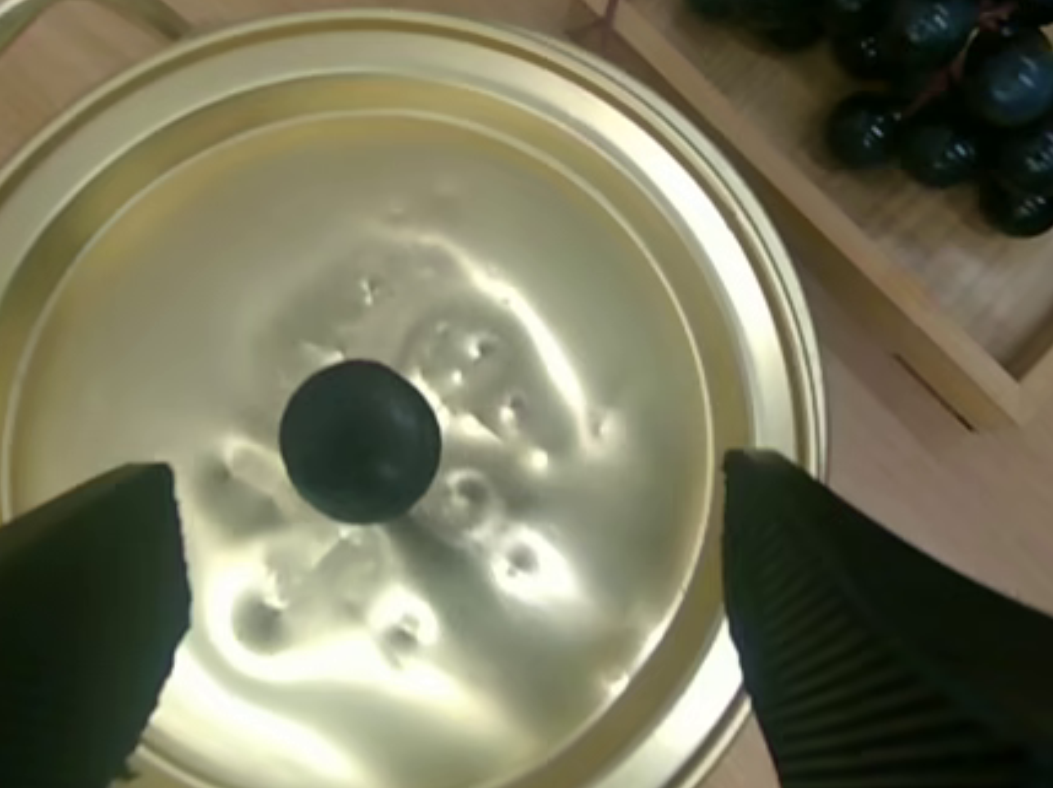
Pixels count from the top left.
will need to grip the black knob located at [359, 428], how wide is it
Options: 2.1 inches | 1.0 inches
1.0 inches
